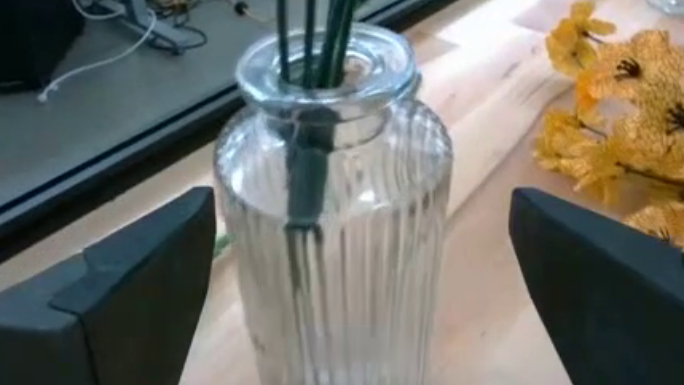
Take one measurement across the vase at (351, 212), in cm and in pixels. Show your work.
Real span ≈ 4.7 cm
Endpoints: (224, 212), (445, 212)
Span in pixels = 445 - 224 = 221 px
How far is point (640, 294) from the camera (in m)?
0.070
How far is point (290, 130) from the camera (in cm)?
9.5
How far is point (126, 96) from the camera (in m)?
1.950
